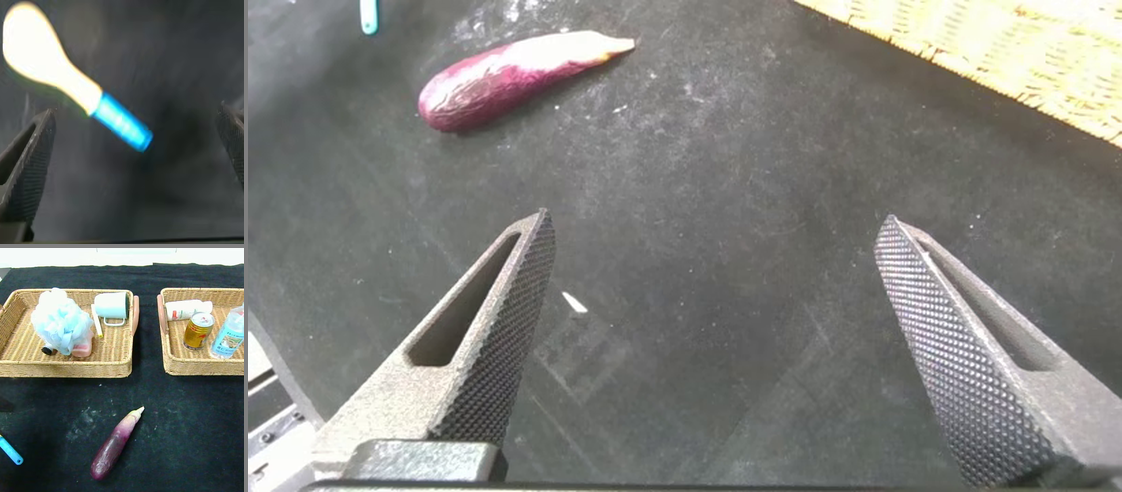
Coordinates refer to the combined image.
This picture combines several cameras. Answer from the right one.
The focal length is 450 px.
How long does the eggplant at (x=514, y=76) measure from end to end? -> 5.8 in.
